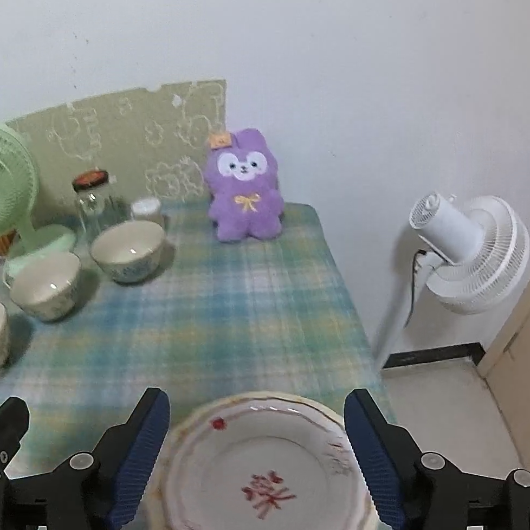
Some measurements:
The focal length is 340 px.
the purple plush toy measured width:
0.13 m
the white floor fan camera distance:
0.58 m
the purple plush toy camera range:
0.56 m
